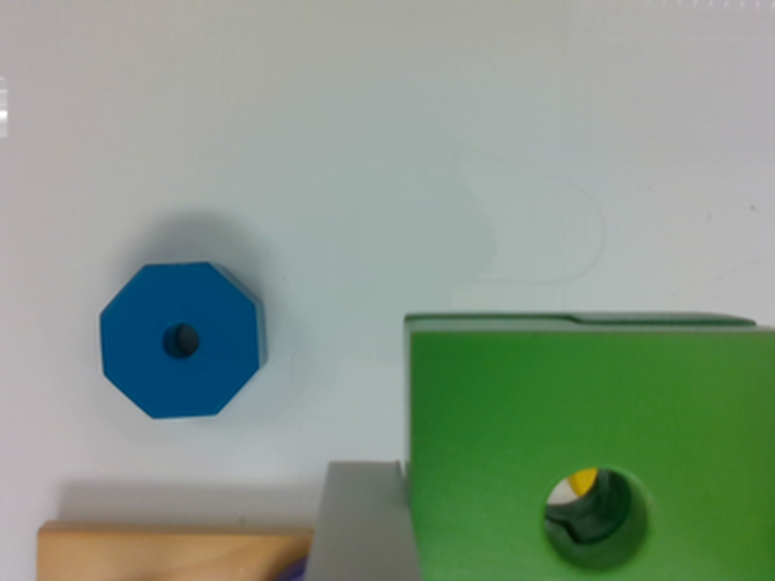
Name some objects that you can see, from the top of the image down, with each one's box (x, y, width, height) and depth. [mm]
- blue octagonal block: [102, 264, 164, 155]; 353 mm
- wooden board: [36, 523, 276, 58]; 346 mm

